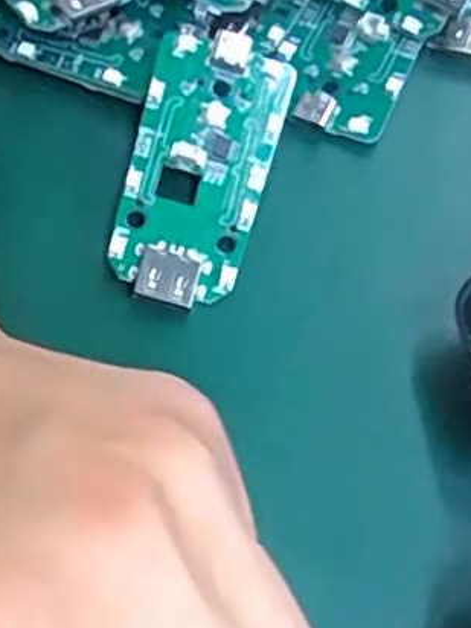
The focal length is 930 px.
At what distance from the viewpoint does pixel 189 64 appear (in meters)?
0.215

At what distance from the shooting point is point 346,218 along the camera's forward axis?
0.707 feet

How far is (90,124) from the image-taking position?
22.3cm

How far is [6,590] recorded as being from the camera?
0.362ft

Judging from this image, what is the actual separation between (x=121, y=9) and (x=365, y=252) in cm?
8.2

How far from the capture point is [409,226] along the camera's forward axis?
216 millimetres

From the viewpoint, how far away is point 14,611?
0.109 m

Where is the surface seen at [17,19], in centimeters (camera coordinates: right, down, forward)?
(-5.2, -7.0, 22.1)

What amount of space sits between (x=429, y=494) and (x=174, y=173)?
9.0 cm

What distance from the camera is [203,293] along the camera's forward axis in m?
0.205

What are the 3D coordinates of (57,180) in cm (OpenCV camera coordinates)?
(-4.1, -3.1, 21.6)

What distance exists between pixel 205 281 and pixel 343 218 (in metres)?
0.037

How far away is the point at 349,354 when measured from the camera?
20.6cm

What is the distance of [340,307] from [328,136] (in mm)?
42

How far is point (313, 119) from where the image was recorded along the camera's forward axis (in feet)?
0.712

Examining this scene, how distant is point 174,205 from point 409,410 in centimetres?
6.9

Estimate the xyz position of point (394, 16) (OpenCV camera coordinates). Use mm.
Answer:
(38, -72, 221)
